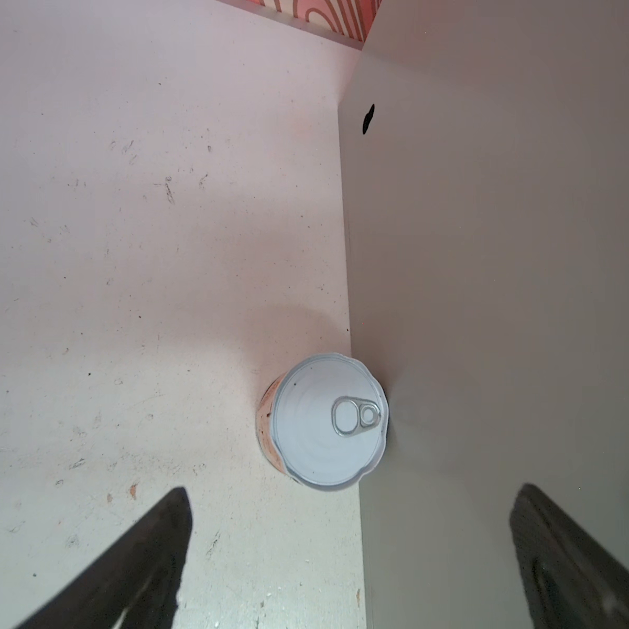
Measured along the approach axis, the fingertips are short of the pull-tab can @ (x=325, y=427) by 95 millimeters.
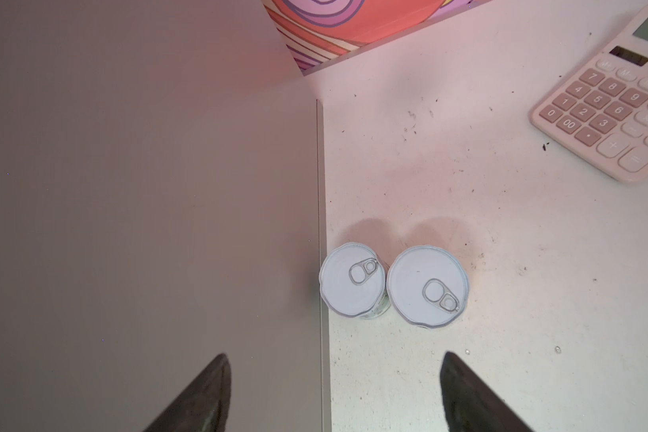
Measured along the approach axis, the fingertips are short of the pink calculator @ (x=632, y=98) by 230 millimeters.
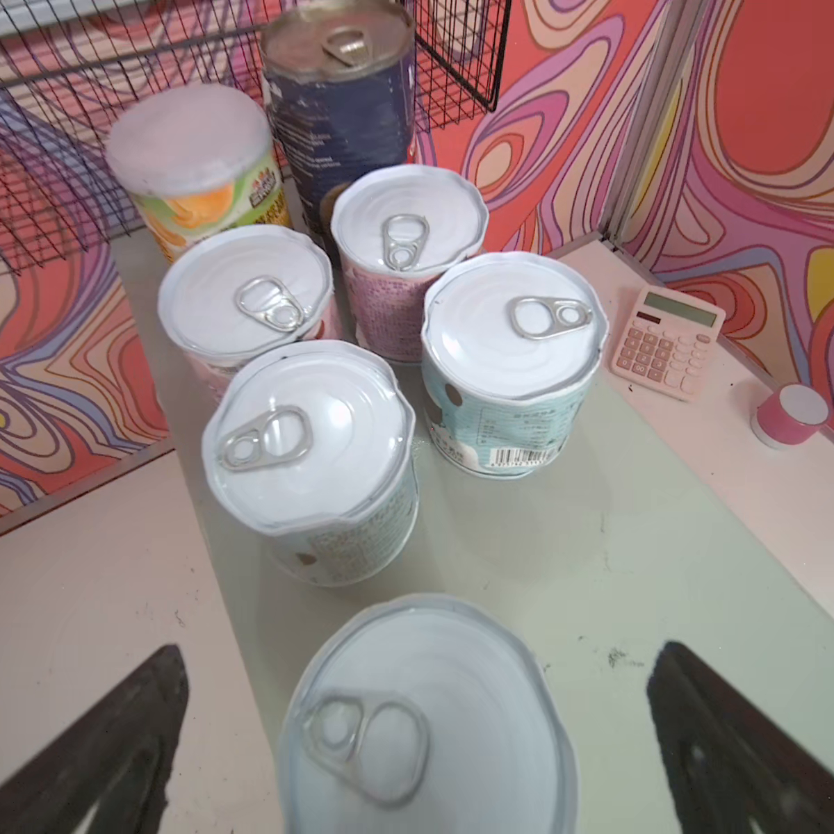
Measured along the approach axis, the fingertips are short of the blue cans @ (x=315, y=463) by 76 millimeters.
